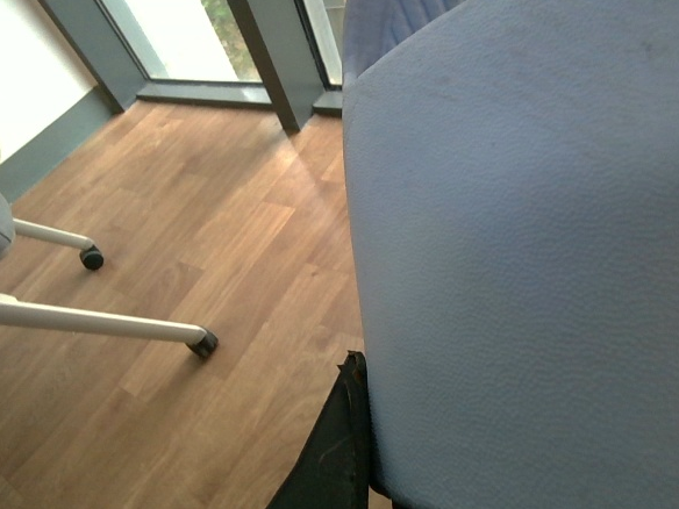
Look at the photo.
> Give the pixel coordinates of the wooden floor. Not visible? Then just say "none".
(194,216)
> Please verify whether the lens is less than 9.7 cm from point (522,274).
yep
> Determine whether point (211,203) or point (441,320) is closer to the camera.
point (441,320)
